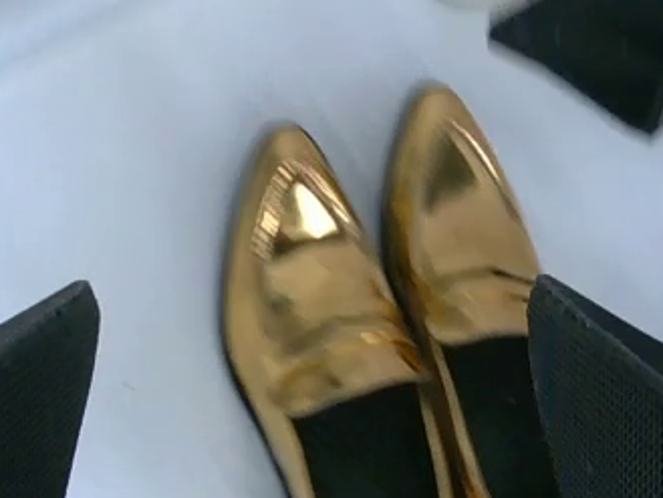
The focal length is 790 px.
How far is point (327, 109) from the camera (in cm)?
54.1
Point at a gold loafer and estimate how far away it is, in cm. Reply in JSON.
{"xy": [325, 359], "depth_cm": 41.3}
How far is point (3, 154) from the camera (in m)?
0.50
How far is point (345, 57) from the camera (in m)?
0.56
